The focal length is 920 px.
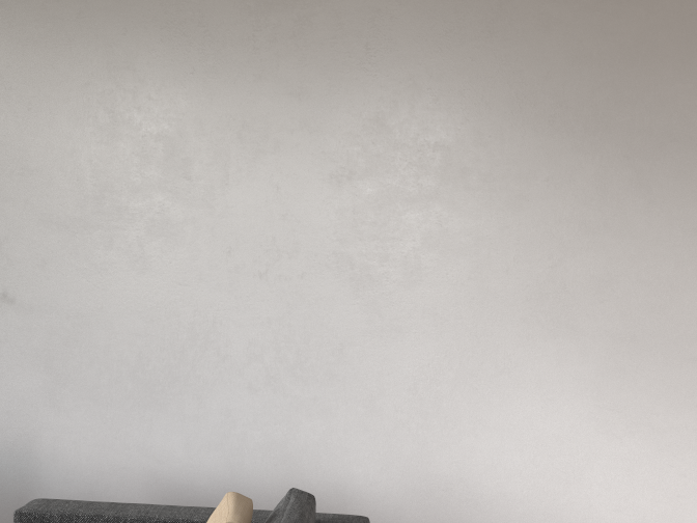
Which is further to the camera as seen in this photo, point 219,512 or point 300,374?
point 300,374

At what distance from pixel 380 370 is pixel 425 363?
0.21 metres

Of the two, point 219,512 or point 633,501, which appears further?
point 633,501

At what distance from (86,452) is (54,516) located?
113 cm

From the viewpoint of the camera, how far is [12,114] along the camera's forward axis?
4.29 metres

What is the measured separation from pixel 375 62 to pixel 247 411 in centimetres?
170

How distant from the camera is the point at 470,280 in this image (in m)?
4.19

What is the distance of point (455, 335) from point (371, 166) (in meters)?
0.86

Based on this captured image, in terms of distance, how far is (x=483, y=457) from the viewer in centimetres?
417

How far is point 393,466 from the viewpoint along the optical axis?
4.19m

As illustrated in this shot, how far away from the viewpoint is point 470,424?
13.7 ft

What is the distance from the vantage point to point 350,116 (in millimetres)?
4226

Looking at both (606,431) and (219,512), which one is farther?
(606,431)

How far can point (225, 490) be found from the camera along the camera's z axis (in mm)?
4215

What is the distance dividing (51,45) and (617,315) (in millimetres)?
2873

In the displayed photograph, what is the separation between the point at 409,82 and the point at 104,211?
152 cm

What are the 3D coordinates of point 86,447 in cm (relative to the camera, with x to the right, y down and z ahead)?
(-122, 87, 425)

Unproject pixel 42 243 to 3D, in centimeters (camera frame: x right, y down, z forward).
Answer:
(-142, -8, 427)

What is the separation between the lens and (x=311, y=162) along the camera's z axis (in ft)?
13.9

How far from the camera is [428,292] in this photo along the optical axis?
420 centimetres

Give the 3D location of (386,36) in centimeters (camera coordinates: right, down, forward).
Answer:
(17, -102, 422)
